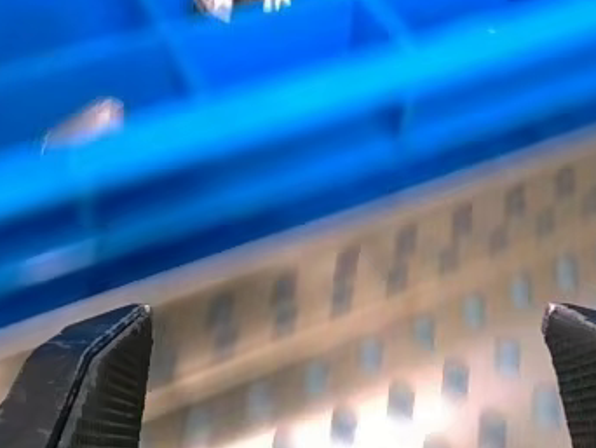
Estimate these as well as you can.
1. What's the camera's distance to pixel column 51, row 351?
Approx. 3.1 inches
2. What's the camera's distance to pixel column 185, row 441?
Approx. 5.8 inches
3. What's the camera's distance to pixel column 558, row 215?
Approx. 7.5 inches
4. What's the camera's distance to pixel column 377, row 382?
Approx. 6.2 inches
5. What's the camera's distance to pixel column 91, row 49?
Approx. 6.9 inches
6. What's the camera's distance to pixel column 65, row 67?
Approx. 6.9 inches
